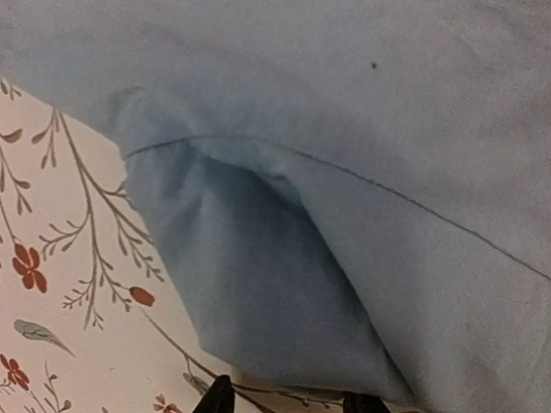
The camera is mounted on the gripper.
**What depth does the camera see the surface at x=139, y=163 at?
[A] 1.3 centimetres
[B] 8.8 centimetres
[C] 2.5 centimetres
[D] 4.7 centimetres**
B

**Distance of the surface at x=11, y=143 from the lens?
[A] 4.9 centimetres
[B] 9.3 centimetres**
B

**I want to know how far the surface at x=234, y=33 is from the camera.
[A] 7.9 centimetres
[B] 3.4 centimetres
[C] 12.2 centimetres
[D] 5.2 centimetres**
A

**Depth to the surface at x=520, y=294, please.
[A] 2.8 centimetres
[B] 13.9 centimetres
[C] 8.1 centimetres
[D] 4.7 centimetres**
C

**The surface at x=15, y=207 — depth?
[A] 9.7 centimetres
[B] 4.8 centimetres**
A

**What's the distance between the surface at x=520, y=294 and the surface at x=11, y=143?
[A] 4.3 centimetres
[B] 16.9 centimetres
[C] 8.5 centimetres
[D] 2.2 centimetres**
B

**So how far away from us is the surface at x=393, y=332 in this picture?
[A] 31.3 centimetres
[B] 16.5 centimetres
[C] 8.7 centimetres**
C

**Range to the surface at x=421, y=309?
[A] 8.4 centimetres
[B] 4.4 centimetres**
A

